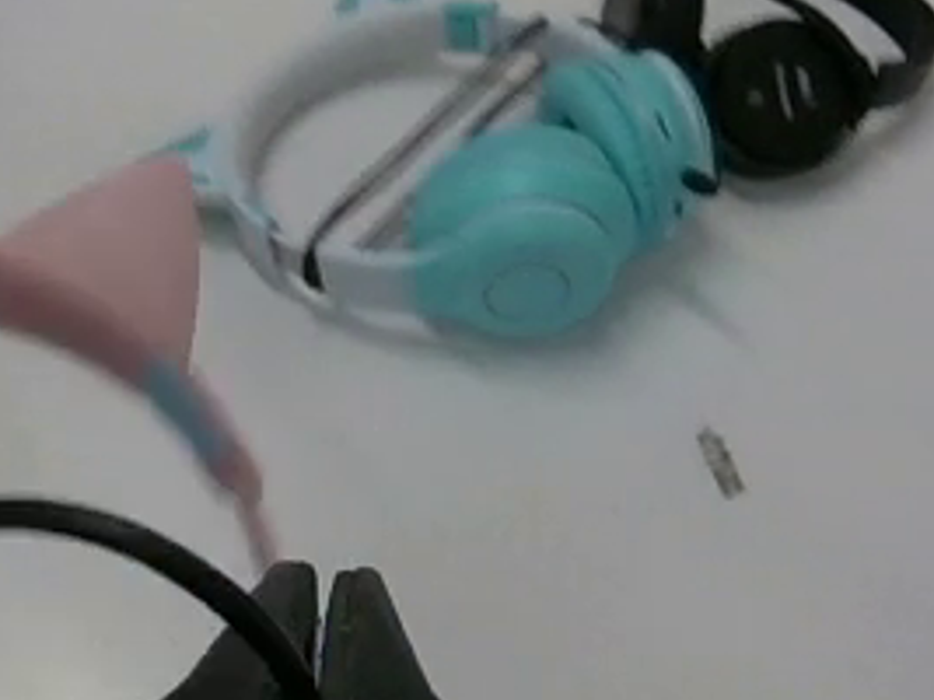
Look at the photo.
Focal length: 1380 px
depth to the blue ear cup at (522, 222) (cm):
50.3
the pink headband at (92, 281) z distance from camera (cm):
26.5
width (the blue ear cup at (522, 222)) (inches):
3.4
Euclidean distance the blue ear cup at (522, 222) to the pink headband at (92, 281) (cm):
26.5
